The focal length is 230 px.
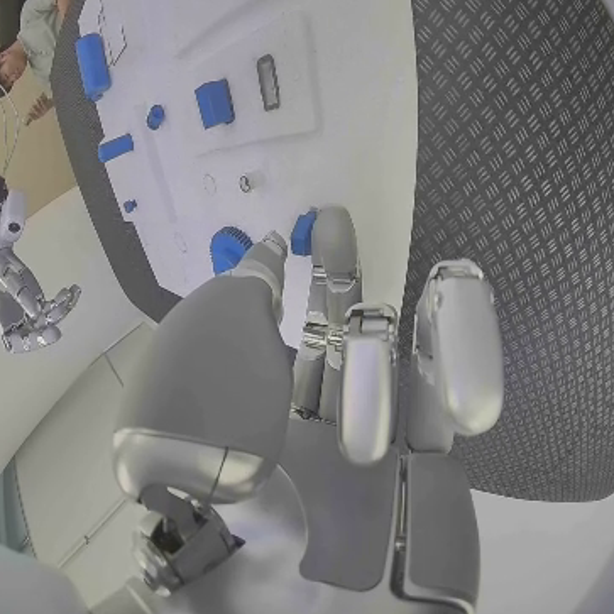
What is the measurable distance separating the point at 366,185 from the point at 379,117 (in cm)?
3.0

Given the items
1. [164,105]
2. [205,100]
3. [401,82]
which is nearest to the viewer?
[401,82]

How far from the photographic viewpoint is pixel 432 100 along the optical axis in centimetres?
8.3

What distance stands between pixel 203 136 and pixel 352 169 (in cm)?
11.2

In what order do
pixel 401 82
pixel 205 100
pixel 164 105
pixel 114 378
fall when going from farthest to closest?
pixel 114 378
pixel 164 105
pixel 205 100
pixel 401 82

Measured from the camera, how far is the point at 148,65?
0.403 ft

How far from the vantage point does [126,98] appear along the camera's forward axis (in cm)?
15.4

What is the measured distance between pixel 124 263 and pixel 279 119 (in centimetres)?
51.0

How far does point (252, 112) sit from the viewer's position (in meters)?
0.113

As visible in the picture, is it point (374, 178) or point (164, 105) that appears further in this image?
point (164, 105)

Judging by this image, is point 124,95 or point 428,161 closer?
point 428,161

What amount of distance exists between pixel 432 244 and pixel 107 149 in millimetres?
280

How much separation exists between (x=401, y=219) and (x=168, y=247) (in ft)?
0.904

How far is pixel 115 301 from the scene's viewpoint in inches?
50.34

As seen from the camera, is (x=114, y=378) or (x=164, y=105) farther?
(x=114, y=378)

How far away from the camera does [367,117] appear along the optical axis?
0.095m

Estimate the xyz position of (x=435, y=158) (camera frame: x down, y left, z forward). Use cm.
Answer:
(-5.8, -6.7, 9.7)

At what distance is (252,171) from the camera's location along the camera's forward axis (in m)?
0.144

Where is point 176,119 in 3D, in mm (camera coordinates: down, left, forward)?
(-124, 104, 143)

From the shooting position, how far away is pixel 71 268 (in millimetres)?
932

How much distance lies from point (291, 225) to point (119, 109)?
0.809 feet

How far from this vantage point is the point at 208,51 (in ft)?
0.333

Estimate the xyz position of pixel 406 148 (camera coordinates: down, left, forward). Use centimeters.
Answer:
(-6.0, -5.0, 9.6)
